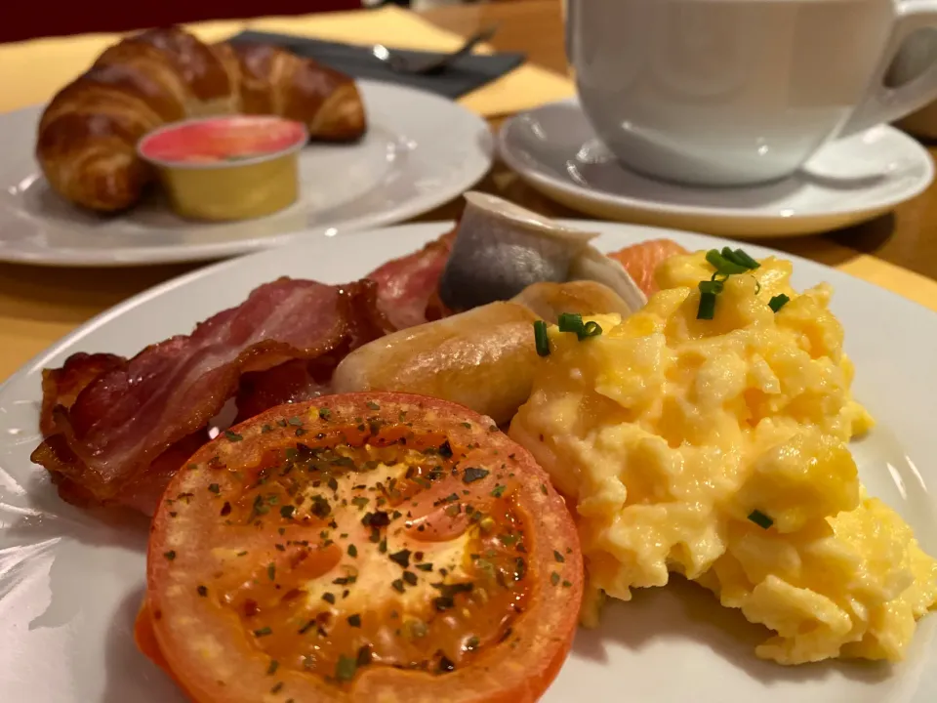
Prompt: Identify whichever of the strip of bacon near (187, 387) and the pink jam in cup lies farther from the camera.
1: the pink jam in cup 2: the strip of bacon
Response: 1: the pink jam in cup

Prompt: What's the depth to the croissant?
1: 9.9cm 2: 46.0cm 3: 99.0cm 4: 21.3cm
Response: 2: 46.0cm

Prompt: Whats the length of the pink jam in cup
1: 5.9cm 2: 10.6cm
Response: 1: 5.9cm

